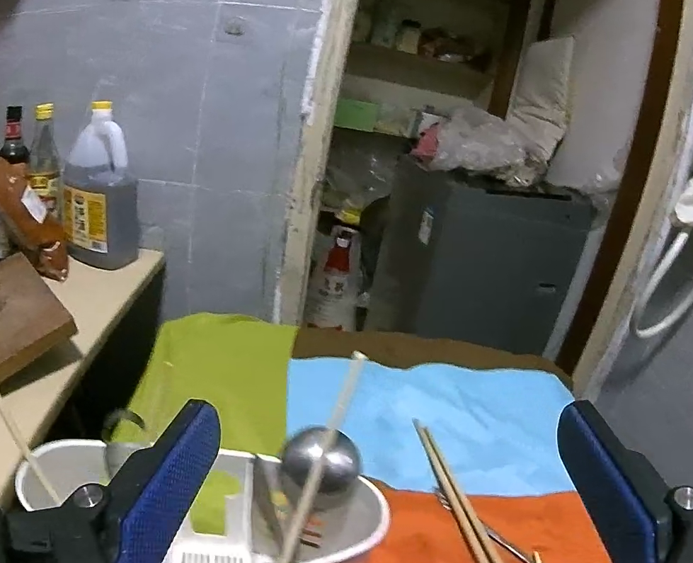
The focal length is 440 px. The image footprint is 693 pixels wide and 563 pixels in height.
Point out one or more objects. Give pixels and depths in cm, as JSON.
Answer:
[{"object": "ladle", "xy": [340, 464], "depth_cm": 20.7}]

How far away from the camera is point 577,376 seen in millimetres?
939

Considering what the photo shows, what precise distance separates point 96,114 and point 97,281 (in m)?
0.248

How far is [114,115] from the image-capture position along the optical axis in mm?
600

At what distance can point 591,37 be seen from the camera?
1155mm

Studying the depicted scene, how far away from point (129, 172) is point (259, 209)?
0.221 metres

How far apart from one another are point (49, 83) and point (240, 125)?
1.205 ft

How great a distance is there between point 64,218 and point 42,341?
33.6cm

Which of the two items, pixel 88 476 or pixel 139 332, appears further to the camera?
pixel 139 332

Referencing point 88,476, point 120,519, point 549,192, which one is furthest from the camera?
point 549,192

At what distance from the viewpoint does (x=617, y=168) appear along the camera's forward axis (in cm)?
99.7

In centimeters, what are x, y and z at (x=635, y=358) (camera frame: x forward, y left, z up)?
(86.1, -68.5, -18.6)

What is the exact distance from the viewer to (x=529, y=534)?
0.993 ft

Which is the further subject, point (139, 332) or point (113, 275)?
point (139, 332)

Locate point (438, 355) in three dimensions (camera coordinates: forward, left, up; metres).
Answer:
(0.524, -0.113, -0.092)

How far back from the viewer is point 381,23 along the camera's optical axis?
5.463 ft

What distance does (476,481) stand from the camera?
1.169 ft

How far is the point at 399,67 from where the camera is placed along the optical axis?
1798mm
